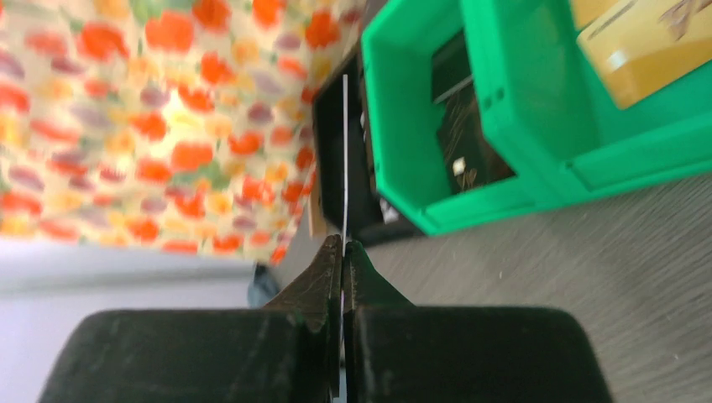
Find the distance between the point at x=186, y=158 and the camera. Give it in cm. No need to be exact.
Answer:
39
Between the point at x=306, y=159 and the point at x=186, y=158, how far is it? Give it in cm. No need to be exact.
Answer:
14
At what distance from the camera does the point at x=306, y=159 appear? Give it in cm. No need to be exact.
Answer:
45
Am I right that the point at x=326, y=172 is closer to the camera than the point at x=236, y=243, or not? (yes/no)
Answer:
Yes
Is the point at x=654, y=25 nearer the camera than the point at x=499, y=362, or is it the reverse?
Answer:
point at x=499, y=362
Estimate depth: the point at x=280, y=209. Give it in cm. No need to be exact.
Answer:
47
Any idea how far the point at x=499, y=362 is from the point at x=280, y=209? Give it in cm. No need to be exact.
Answer:
45
